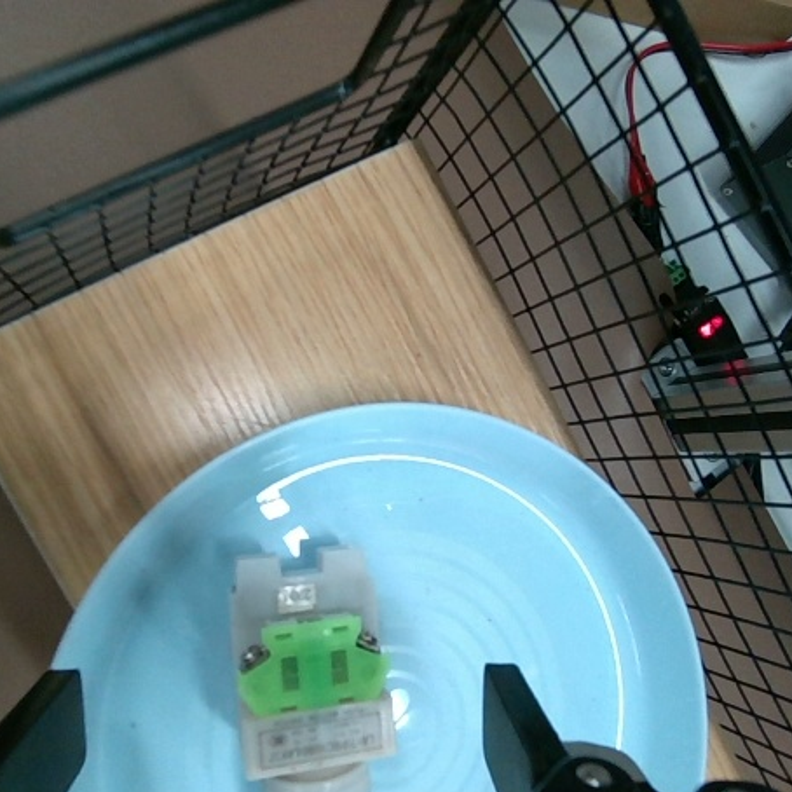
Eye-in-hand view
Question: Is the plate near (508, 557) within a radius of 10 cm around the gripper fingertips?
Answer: yes

